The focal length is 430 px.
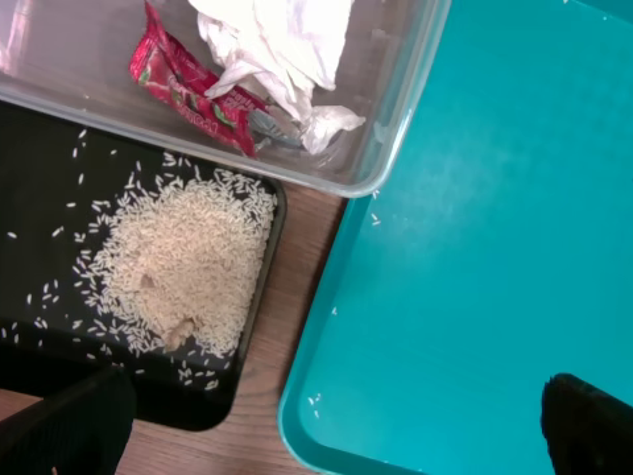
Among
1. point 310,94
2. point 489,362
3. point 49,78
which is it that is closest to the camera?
point 310,94

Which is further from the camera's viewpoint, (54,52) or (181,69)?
(54,52)

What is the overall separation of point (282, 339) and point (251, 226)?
0.09 meters

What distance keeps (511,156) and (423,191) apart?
0.07m

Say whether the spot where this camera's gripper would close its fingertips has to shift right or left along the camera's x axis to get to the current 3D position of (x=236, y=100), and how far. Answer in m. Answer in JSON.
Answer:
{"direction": "left", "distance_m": 0.049}

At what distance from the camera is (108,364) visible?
33.1 cm

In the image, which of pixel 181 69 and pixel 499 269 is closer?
pixel 181 69

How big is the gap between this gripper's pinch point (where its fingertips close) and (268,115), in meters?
0.19

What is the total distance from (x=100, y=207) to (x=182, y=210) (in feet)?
0.19

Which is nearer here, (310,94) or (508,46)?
(310,94)

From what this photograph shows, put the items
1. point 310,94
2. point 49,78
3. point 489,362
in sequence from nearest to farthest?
1. point 310,94
2. point 49,78
3. point 489,362

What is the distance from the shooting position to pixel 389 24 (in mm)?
288

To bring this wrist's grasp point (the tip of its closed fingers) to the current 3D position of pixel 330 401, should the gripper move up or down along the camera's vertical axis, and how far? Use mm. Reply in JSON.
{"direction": "down", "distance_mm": 96}

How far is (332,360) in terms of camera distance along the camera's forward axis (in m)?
0.33

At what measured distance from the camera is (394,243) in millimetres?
321

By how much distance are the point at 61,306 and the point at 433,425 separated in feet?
0.99

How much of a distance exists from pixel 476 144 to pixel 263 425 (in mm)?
272

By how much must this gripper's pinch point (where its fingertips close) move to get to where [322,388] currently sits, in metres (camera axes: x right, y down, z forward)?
(0.000, 0.084, 0.240)

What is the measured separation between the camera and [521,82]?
0.31m

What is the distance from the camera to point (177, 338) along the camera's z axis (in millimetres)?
328

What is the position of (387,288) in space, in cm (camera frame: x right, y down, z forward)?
(5.4, 3.9, 32.6)

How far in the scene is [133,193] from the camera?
0.31 m

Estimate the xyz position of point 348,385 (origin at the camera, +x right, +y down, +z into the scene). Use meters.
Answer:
(0.026, 0.117, 0.336)

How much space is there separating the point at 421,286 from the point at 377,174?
0.14 m

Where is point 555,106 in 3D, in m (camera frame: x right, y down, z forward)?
(0.180, -0.099, 0.310)

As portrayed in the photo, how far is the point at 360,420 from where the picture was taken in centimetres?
34.0

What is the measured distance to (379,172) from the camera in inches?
8.42
